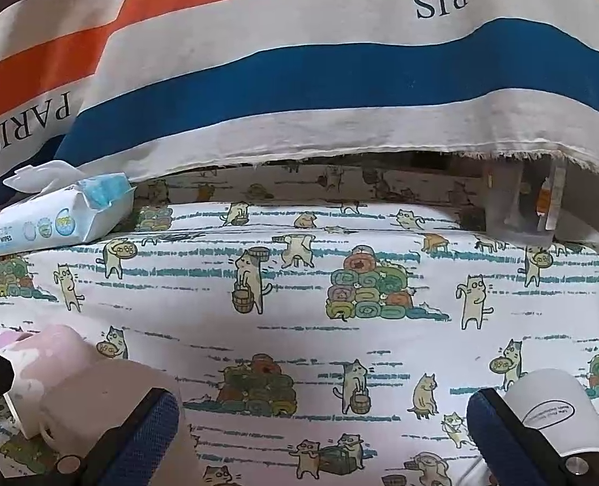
1. At which pixel can you see a white mug, and how far away, in centimeters?
<556, 417>, 14 cm
2. Not the pixel distance, the real one: how far is point <160, 149> from the cat-print tablecloth seen at <324, 349>? Roughly is fine.
28 cm.
3. From where this photo was taken, how far away is point <518, 411>? Roughly is fine.
17 cm.
